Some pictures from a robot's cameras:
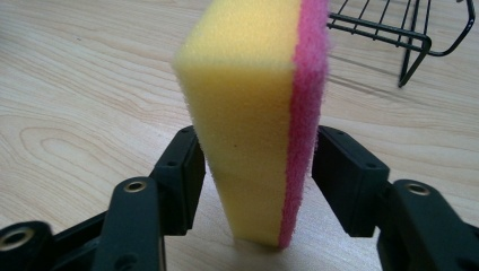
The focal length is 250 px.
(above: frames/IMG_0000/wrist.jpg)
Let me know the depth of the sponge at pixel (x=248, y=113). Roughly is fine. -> Roughly 6 centimeters.
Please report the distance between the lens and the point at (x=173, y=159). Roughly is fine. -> About 8 centimeters from the camera.
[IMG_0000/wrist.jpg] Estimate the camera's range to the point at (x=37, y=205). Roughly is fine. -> Roughly 14 centimeters.
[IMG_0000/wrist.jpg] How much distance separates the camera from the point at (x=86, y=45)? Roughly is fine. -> Depth: 25 centimeters.
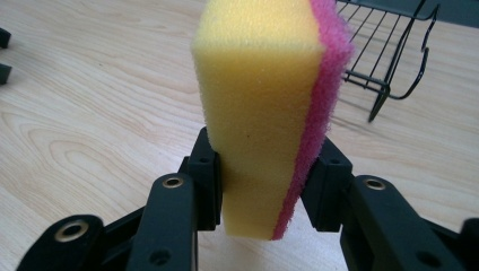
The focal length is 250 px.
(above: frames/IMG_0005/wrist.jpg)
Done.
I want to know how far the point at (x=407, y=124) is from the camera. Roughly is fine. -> 24 centimeters or so.
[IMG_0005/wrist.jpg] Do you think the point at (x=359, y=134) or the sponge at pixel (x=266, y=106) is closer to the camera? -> Pretty sure it's the sponge at pixel (x=266, y=106).
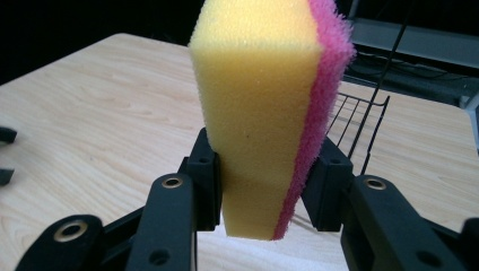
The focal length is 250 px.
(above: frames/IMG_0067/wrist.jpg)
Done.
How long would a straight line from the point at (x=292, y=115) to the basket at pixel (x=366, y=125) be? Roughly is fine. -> The distance is about 35 centimeters.
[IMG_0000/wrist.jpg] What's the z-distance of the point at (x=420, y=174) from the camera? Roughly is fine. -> Roughly 15 centimeters from the viewpoint.
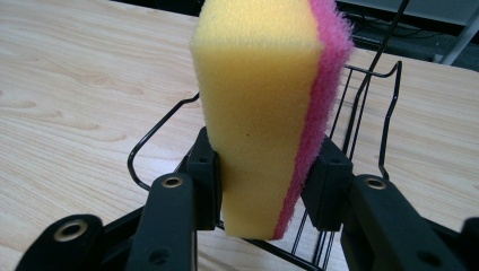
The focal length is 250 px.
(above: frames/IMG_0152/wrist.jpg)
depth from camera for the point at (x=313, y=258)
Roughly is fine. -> 16 centimeters from the camera.
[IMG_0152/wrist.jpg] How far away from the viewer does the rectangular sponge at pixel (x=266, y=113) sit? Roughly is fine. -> It's roughly 6 centimeters from the lens.
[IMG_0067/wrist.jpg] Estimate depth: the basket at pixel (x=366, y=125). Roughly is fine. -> Approximately 37 centimeters.
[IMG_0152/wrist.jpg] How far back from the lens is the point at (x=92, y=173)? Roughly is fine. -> About 21 centimeters from the camera.
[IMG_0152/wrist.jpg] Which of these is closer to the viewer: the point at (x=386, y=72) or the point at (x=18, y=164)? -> the point at (x=18, y=164)
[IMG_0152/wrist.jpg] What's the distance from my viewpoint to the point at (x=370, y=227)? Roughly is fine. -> Roughly 6 centimeters.
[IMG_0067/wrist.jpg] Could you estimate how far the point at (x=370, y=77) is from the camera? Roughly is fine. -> I'd say 165 centimeters.
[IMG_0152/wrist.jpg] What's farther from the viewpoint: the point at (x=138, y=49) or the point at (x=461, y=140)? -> That's the point at (x=138, y=49).
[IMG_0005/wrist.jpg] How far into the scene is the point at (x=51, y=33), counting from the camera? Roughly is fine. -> I'd estimate 35 centimeters.
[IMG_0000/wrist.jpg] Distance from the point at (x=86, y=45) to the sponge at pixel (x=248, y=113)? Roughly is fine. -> Estimated: 26 centimeters.
